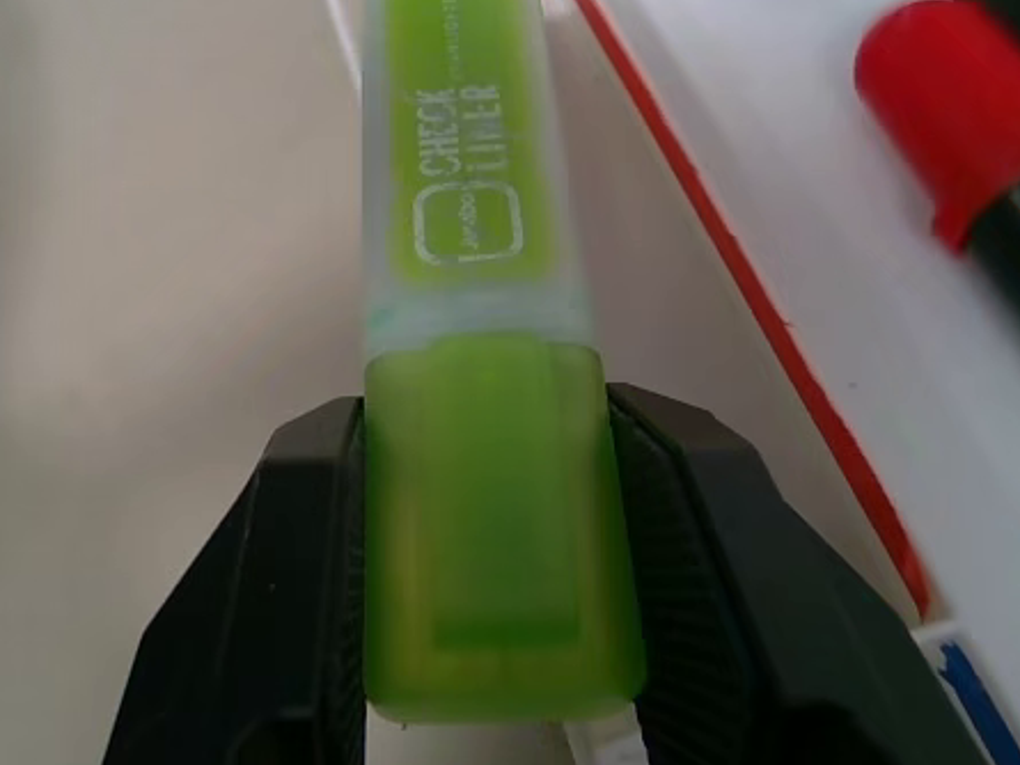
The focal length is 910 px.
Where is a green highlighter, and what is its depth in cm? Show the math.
Pixel: (477, 369)
Edges: (367, 316), (589, 315)
Size in the image = sqrt((589 - 367)^2 + (316 - 315)^2) = 222 px
True size: about 2.3 cm
Depth = focal length * true size / size in the image = 910 * 2.3 / 222 = 9.4 cm
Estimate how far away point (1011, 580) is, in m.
0.095
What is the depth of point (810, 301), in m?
0.116
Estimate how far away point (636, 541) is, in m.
0.080
